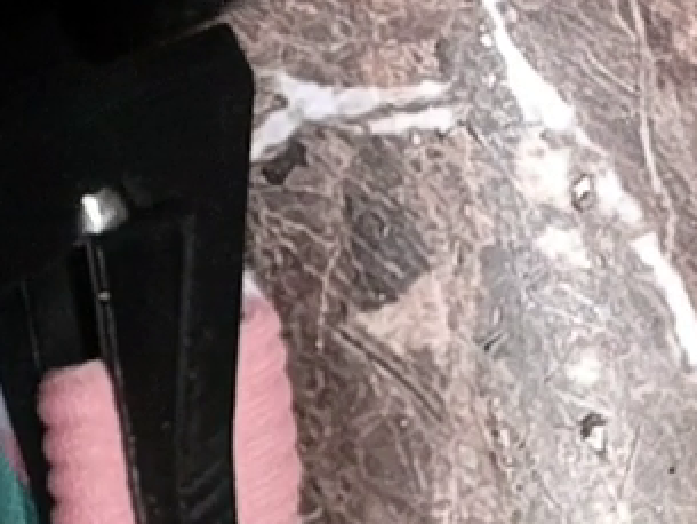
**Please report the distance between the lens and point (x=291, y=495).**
3.9in

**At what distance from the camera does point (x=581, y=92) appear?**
5.4in

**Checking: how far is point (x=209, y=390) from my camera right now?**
3.2in

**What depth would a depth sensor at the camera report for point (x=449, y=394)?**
4.9in

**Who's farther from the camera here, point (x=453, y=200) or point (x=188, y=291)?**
point (x=453, y=200)

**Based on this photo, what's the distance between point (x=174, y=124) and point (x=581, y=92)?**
3.4in

